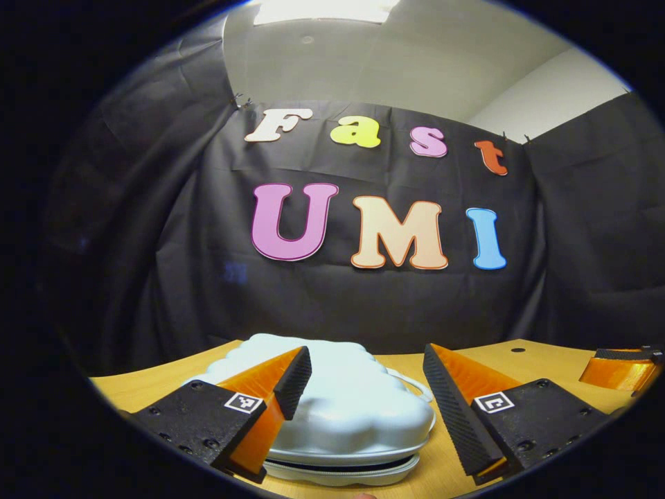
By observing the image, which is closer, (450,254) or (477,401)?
(477,401)

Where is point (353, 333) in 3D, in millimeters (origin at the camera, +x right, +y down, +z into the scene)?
(63, 319, 695)

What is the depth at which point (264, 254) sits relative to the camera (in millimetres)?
755

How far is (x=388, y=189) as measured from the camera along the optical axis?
0.790 meters

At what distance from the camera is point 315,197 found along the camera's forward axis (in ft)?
2.604

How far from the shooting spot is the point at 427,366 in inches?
4.87

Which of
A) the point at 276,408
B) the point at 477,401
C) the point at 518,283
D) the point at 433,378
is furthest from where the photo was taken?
the point at 518,283

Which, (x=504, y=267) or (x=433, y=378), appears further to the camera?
(x=504, y=267)

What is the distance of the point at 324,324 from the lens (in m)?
0.705

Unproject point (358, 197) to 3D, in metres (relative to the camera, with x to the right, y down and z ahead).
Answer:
(0.091, -0.218, 0.787)

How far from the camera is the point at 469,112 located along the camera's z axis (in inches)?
63.51

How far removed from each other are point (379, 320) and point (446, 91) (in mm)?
2405

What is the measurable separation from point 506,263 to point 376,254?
556 millimetres

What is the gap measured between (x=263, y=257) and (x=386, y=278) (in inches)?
17.03

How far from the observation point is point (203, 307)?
2.406ft

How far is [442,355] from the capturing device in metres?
0.110

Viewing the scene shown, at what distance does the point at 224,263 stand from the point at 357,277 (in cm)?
49.1
